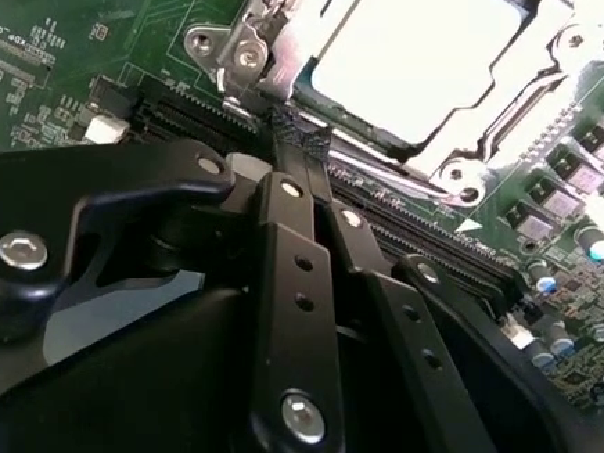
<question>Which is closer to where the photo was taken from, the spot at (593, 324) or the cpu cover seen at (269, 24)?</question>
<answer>The cpu cover seen at (269, 24) is nearer.</answer>
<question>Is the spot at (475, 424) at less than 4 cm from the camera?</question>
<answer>no</answer>
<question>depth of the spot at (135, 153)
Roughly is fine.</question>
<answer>Close to 10 cm.</answer>
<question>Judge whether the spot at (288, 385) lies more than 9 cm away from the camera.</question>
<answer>no</answer>
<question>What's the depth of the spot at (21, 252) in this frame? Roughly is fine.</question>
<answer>Estimated at 7 cm.</answer>
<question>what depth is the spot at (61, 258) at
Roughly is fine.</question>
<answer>Depth: 7 cm.</answer>
